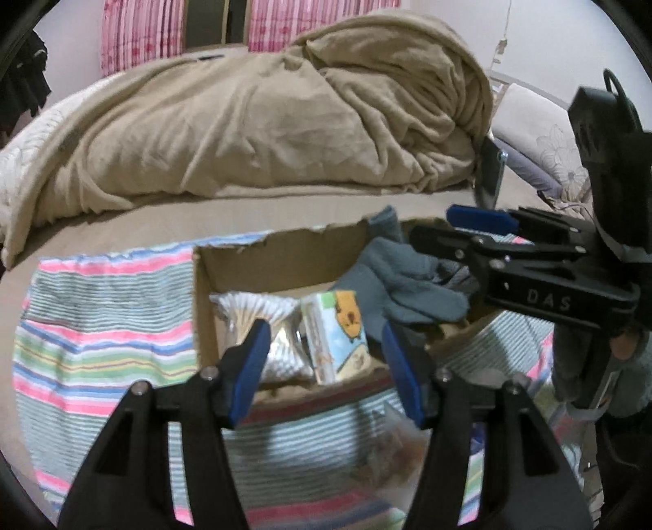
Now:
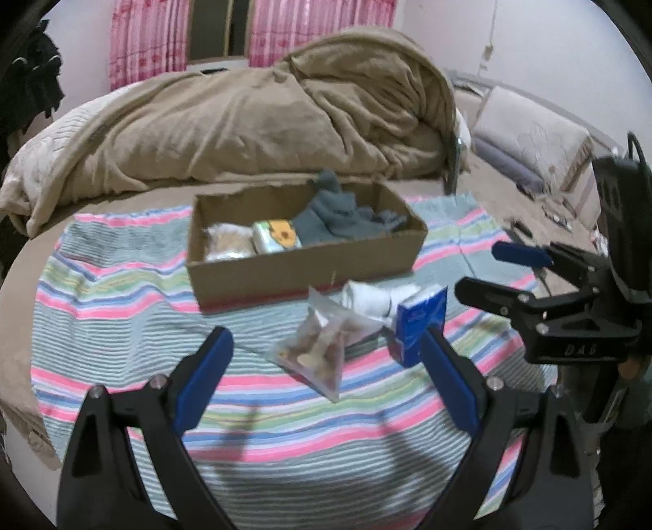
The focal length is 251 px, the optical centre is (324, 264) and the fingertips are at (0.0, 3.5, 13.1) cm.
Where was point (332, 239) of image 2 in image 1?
[403, 317]
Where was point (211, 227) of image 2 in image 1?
[224, 296]
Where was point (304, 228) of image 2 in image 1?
[363, 298]
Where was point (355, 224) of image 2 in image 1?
[427, 290]
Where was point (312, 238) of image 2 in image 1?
[374, 313]
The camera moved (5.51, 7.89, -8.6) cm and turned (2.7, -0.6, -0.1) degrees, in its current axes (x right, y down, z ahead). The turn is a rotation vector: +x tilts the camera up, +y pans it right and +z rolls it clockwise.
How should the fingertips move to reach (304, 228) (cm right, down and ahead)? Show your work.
In image 1: (363, 298)
Lens distortion: small
Without the rotation = (363, 298) rotated by (-2.7, 0.6, 0.1) degrees = (366, 310)
Disparity in y = 310 - 228 = 82 px
Pixels from centre = 310 - 264 = 46 px
Depth = (focal length × move down - pixels from centre × move ahead) / disparity = (251 × 7.89 - 46 × (-8.6)) / 82 = (1980.39 - (-395.6)) / 82 = 2375.99 / 82 = 29.0 cm
Right of the camera = (x - centre x) × depth / focal length = (304 - 324) × 29.0 / 251 = -2.3 cm
Down from the camera = (y - centre y) × depth / focal length = (228 - 264) × 29.0 / 251 = -4.2 cm
From the fingertips = (right, down, depth) - fingertips = (-2.3, -4.2, 29.0) - (0.0, 3.5, 13.1) = (-2.3, -7.7, 15.9) cm
If I closed now, would that point be between the fingertips? no
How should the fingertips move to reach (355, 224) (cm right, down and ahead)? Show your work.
In image 1: (427, 290)
Lens distortion: small
Without the rotation = (427, 290) rotated by (-2.7, 0.6, 0.1) degrees = (431, 302)
Disparity in y = 302 - 224 = 78 px
Pixels from centre = 302 - 264 = 38 px
Depth = (focal length × move down - pixels from centre × move ahead) / disparity = (251 × 7.89 - 38 × (-8.6)) / 78 = (1980.39 - (-326.8)) / 78 = 2307.19 / 78 = 29.6 cm
Right of the camera = (x - centre x) × depth / focal length = (355 - 324) × 29.6 / 251 = 3.7 cm
Down from the camera = (y - centre y) × depth / focal length = (224 - 264) × 29.6 / 251 = -4.7 cm
From the fingertips = (right, down, depth) - fingertips = (3.7, -4.7, 29.6) - (0.0, 3.5, 13.1) = (3.7, -8.2, 16.5) cm
If I closed now, would that point be between the fingertips? no
